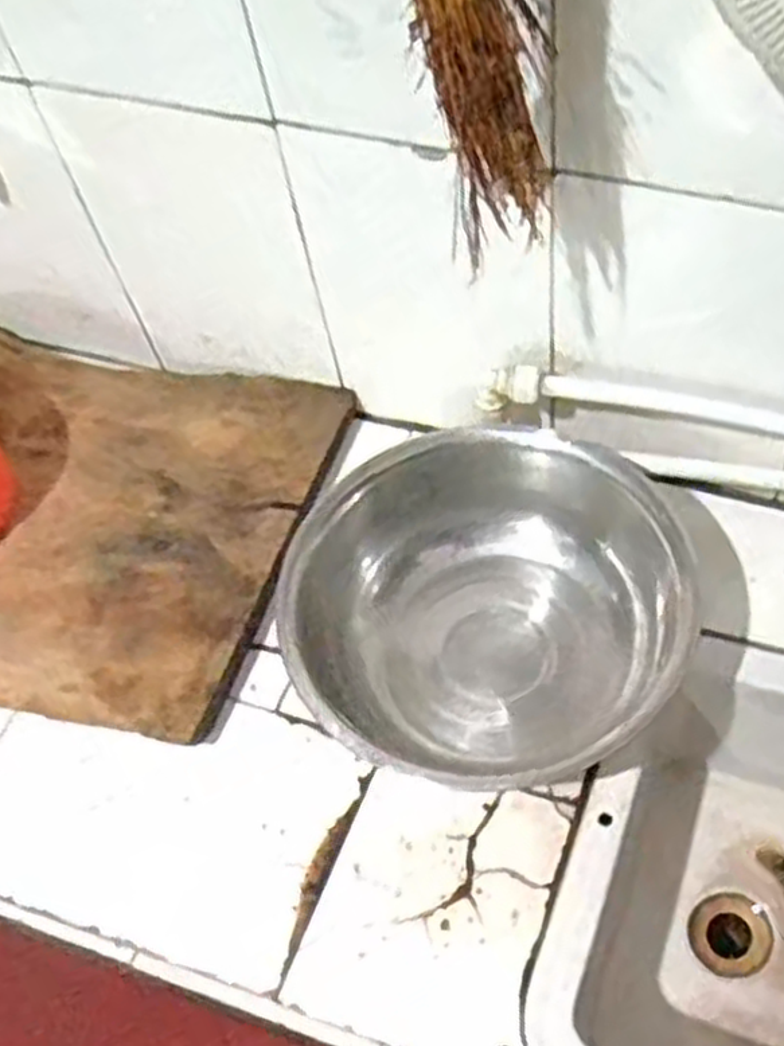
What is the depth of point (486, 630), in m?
0.683
